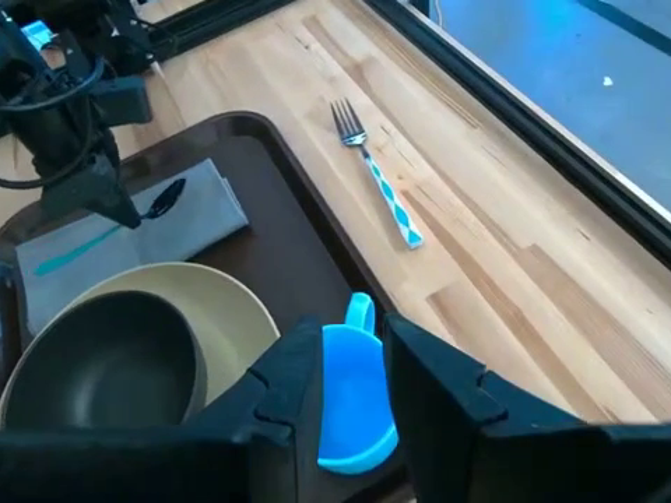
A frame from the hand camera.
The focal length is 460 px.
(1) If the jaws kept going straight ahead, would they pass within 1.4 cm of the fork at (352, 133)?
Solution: nope
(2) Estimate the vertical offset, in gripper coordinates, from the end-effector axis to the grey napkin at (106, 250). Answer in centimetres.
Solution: down by 11.3 cm
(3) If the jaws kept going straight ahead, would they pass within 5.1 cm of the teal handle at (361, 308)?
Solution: nope
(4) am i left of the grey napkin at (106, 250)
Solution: nope
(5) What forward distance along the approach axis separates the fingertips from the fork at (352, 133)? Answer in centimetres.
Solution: about 43.9 cm
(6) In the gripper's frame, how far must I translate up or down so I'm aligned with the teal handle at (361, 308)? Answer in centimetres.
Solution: down by 9.3 cm
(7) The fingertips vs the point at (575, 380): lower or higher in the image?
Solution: higher
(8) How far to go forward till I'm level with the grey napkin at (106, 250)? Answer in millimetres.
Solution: about 364 mm
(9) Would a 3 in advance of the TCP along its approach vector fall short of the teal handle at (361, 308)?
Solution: yep
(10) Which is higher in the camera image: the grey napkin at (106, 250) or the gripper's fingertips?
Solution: the grey napkin at (106, 250)
